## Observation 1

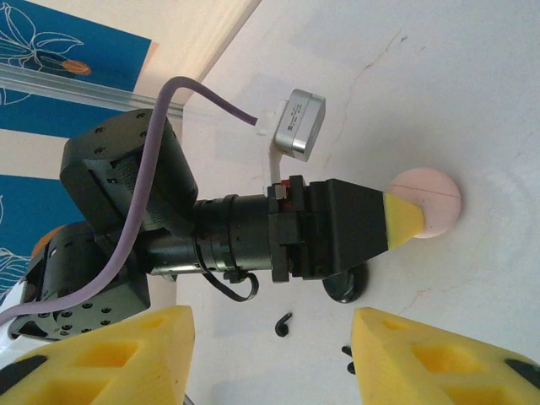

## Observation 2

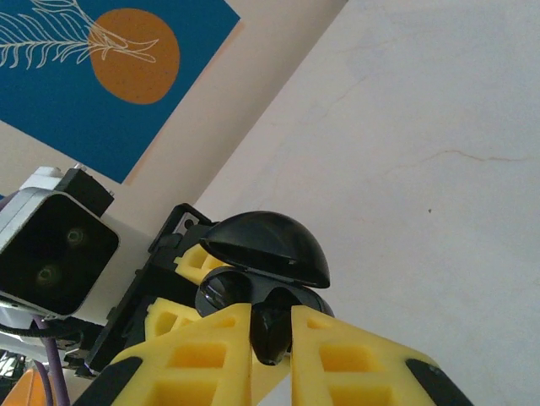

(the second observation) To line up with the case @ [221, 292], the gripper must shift left.
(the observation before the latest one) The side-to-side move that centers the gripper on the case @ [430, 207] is 4.3 inches right.
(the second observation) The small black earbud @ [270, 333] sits 0.3 inches from the gripper's fingertips.
